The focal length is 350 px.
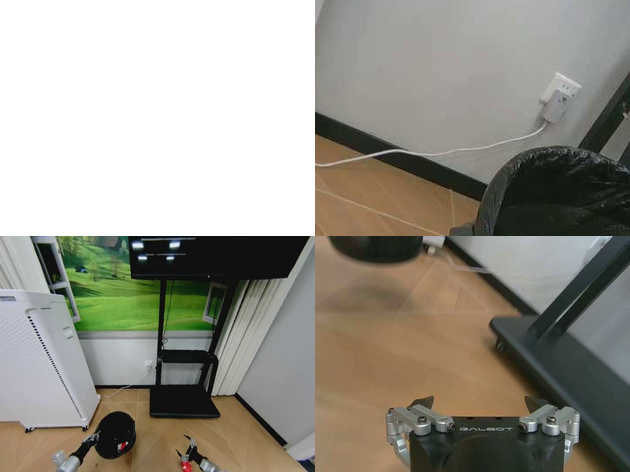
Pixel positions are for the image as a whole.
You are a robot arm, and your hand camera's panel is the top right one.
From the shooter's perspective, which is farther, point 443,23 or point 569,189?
point 443,23

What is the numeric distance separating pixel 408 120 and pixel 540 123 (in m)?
0.363

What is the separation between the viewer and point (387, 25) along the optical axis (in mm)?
855

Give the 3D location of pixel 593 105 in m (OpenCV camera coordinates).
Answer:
(0.336, -0.033, 0.976)

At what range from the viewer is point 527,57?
2.998ft

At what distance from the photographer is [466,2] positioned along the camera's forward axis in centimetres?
85.7

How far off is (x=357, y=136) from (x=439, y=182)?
0.265m

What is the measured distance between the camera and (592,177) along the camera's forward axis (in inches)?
10.65

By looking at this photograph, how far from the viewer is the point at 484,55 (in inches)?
35.52

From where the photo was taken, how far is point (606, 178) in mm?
271

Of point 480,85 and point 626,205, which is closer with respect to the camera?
point 626,205

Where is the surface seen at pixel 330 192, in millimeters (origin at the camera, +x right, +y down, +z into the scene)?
(-309, 162, 727)

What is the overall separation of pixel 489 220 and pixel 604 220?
145 mm

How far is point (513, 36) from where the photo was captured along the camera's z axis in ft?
2.933

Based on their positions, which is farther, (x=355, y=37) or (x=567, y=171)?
(x=355, y=37)

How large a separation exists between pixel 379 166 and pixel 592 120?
0.610 m

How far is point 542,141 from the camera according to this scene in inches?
39.11
